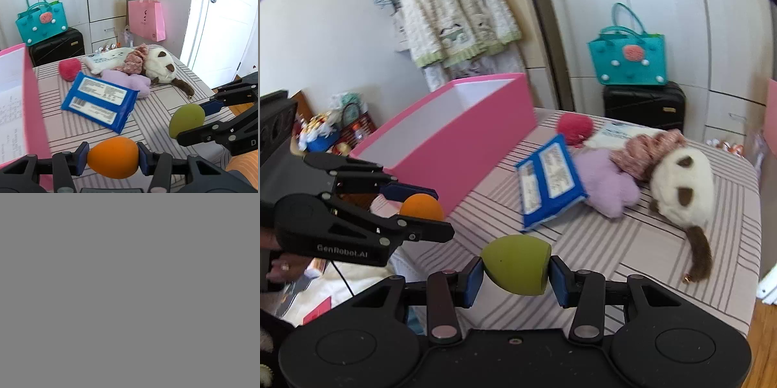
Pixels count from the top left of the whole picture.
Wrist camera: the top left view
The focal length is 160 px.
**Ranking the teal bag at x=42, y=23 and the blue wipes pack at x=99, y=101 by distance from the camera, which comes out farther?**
The teal bag

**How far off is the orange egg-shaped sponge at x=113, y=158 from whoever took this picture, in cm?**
Approx. 12.7cm

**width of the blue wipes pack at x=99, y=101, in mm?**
Approx. 77mm

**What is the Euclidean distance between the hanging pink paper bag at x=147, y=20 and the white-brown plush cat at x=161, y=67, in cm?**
Approx. 75.9cm

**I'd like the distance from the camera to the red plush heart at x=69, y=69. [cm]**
Approx. 34.9cm

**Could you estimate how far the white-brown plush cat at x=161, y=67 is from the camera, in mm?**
Approx. 317mm

